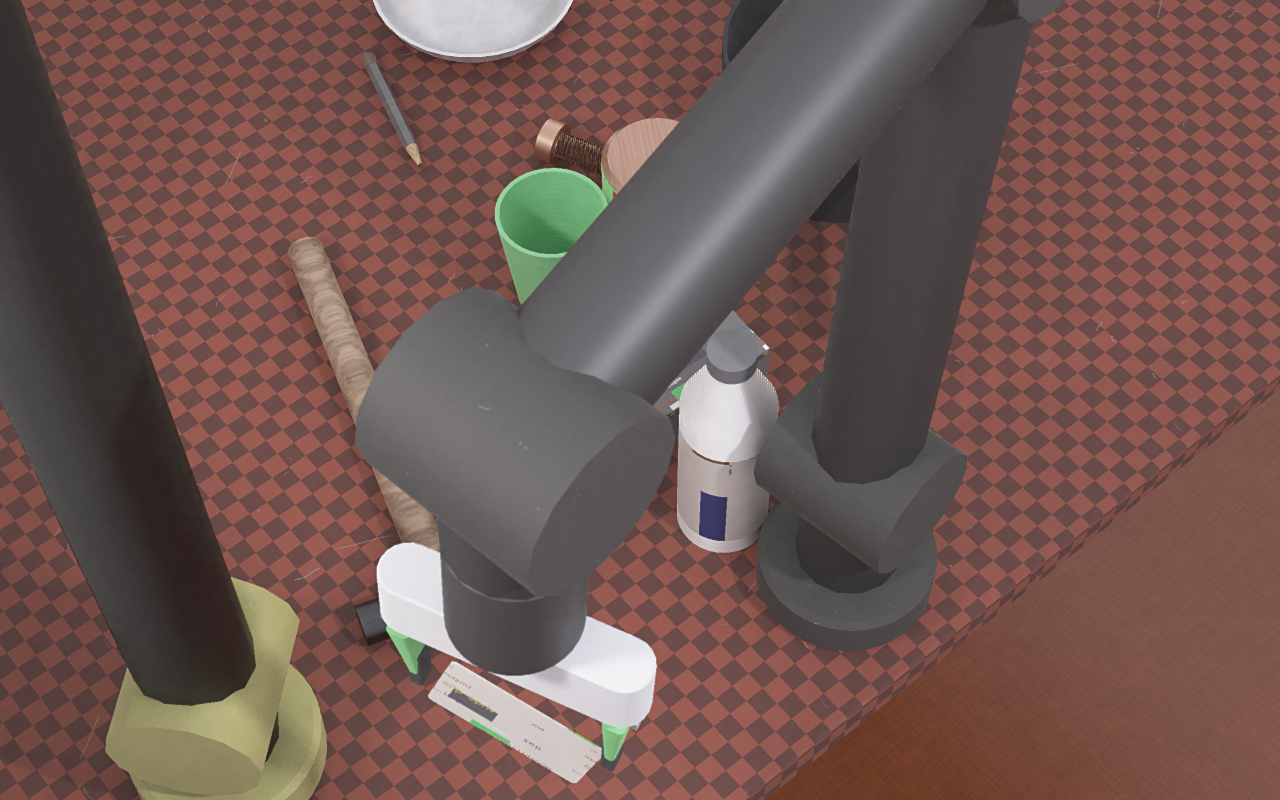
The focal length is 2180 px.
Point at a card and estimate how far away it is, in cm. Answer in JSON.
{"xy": [515, 723], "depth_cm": 106.7}
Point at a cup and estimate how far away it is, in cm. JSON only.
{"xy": [544, 221], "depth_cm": 149.4}
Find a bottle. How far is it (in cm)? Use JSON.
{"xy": [724, 445], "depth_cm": 129.3}
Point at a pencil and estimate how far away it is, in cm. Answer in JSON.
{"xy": [392, 106], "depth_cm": 159.6}
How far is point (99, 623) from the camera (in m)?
1.373
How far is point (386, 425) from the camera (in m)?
0.837
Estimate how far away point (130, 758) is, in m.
1.221
